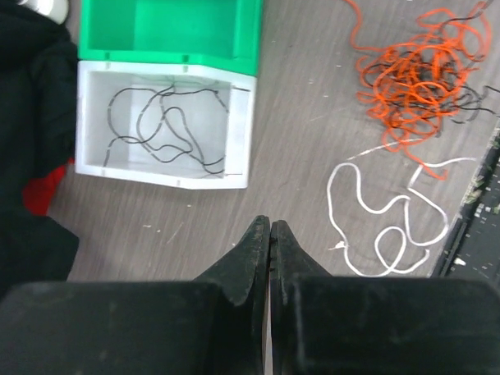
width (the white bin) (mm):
118
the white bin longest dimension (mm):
185
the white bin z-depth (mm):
436
